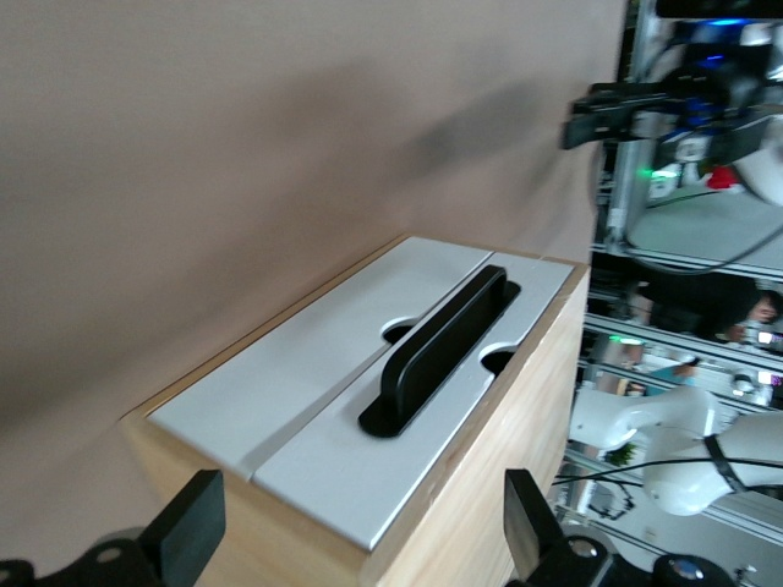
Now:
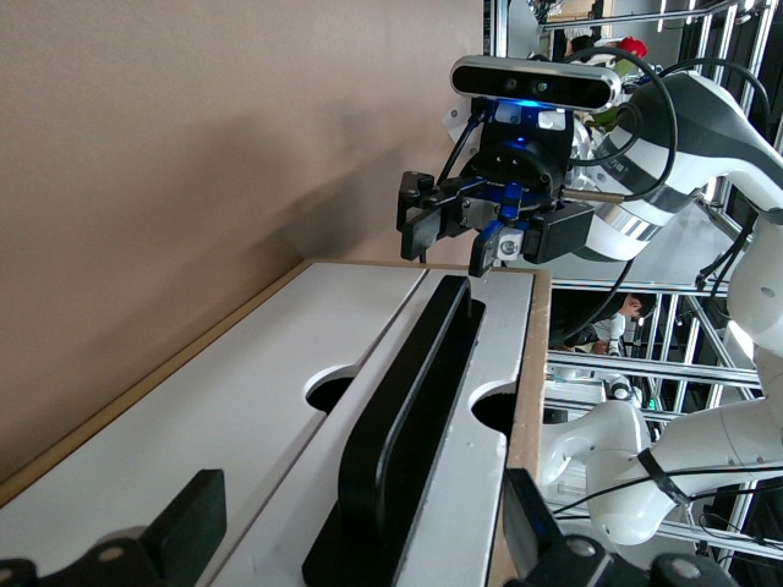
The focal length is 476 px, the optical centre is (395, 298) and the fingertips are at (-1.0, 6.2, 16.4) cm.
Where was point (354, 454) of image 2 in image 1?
[391, 365]
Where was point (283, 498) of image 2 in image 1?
[355, 386]
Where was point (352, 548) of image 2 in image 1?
[384, 414]
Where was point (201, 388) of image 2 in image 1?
[320, 318]
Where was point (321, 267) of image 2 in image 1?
[414, 240]
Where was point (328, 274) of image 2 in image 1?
[418, 247]
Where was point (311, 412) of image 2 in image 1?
[383, 343]
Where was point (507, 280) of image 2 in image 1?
[550, 270]
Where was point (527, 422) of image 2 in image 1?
[511, 371]
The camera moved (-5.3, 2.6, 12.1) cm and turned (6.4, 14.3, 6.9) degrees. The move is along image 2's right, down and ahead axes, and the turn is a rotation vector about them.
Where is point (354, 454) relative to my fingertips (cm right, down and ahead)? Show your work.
In image 1: (391, 365)
Lens distortion: small
Without the rotation = (391, 365) rotated by (-6.4, -14.3, -6.9) degrees = (280, 431)
Shift in x = 280 − 354 = -74 px
Pixels from centre = 280 − 395 = -115 px
Depth = (focal length × move right − pixels from centre × move ahead) ÷ shift = (476 × (-5.3) − (-115) × 12.1) ÷ (-74) = (-2522.8 − (-1391.5)) ÷ (-74) = -1131.3 ÷ (-74) = 15.3 cm
Right of the camera = (x − centre x) × depth ÷ focal length = (354 − 395) × 15.3 ÷ 476 = -1.3 cm
Down from the camera = (y − centre y) × depth ÷ focal length = (454 − 298) × 15.3 ÷ 476 = 5.0 cm
Offset = (right, down, depth) − fingertips = (-1.3, 5.0, 15.3) − (-1.0, 6.2, 16.4) = (-0.3, -1.2, -1.1) cm
Is that point where the fingertips would close? maybe
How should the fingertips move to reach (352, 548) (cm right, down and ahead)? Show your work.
In image 1: (384, 414)
Lens distortion: small
Without the rotation = (384, 414) rotated by (-6.4, -14.3, -6.9) degrees = (278, 485)
Shift in x = 278 − 352 = -74 px
Pixels from centre = 278 − 395 = -117 px
Depth = (focal length × move right − pixels from centre × move ahead) ÷ shift = (476 × (-5.3) − (-117) × 12.1) ÷ (-74) = (-2522.8 − (-1415.7)) ÷ (-74) = -1107.1 ÷ (-74) = 15.0 cm
Right of the camera = (x − centre x) × depth ÷ focal length = (352 − 395) × 15.0 ÷ 476 = -1.4 cm
Down from the camera = (y − centre y) × depth ÷ focal length = (548 − 298) × 15.0 ÷ 476 = 7.9 cm
Offset = (right, down, depth) − fingertips = (-1.4, 7.9, 15.0) − (-1.0, 6.2, 16.4) = (-0.4, 1.7, -1.4) cm
Is that point where the fingertips would close? maybe
